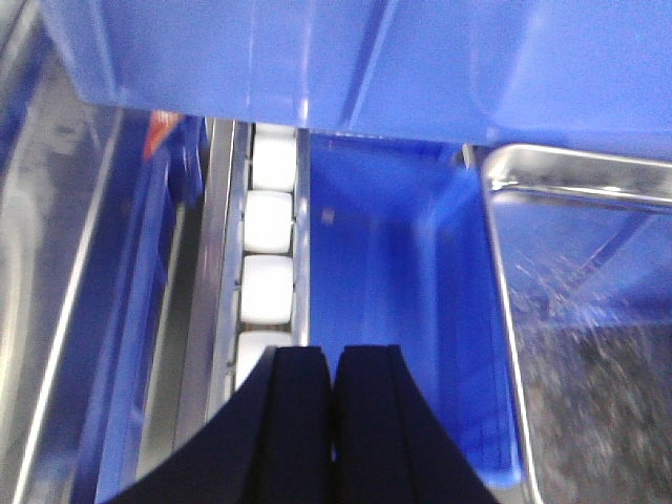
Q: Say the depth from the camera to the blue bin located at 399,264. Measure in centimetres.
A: I'd estimate 90.9 cm.
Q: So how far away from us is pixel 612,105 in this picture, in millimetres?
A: Its depth is about 271 mm.
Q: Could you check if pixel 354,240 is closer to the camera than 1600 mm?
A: yep
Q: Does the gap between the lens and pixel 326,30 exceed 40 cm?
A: nope
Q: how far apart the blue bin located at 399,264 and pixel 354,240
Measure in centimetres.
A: roughly 8.9 cm
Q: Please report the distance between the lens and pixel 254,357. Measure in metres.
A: Its depth is about 0.229 m.
